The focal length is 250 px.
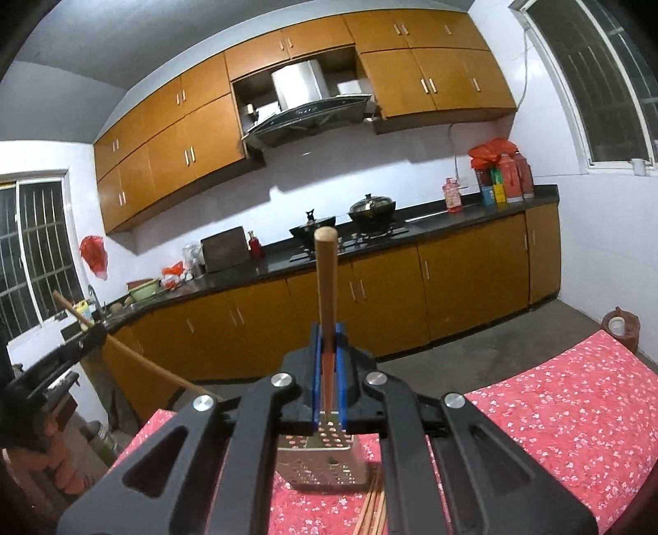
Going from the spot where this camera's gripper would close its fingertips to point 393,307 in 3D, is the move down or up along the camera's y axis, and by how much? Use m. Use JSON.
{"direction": "down", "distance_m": 0.190}

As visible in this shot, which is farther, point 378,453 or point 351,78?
point 351,78

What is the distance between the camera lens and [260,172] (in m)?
1.849

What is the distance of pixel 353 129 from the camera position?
172.5 centimetres

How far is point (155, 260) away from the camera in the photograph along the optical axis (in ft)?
6.852

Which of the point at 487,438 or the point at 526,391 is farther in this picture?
the point at 526,391

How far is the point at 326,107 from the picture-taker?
1.301 meters

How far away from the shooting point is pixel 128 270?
76.76 inches

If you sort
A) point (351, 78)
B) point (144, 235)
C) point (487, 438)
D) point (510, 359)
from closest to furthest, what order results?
point (487, 438), point (510, 359), point (351, 78), point (144, 235)

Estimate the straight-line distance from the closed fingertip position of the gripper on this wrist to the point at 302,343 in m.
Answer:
1.467

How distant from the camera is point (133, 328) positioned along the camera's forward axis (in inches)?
53.15

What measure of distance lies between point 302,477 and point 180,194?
199.8 cm

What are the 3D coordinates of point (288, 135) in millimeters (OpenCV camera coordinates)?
(-278, -935, 1587)

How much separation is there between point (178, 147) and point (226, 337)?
1410 mm

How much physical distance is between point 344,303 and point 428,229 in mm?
645

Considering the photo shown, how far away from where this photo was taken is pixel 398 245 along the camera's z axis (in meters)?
1.345

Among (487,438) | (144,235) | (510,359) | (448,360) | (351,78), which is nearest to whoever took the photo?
(487,438)

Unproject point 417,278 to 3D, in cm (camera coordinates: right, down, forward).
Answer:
(50.8, 6.0, 137.9)

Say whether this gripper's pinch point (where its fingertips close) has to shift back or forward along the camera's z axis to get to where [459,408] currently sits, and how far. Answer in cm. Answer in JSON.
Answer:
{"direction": "back", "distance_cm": 7.1}

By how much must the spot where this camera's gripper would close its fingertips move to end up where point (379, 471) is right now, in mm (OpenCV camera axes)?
(80, 286, 170)

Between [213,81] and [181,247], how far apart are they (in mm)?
1468

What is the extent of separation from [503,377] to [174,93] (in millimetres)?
2891

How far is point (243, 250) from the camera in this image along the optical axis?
1948 millimetres

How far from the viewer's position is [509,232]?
126.8 centimetres

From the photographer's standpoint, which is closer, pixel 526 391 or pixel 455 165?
pixel 526 391

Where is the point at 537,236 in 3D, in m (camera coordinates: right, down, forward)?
(1.395, -0.212, 1.245)

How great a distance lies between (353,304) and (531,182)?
64.18 inches
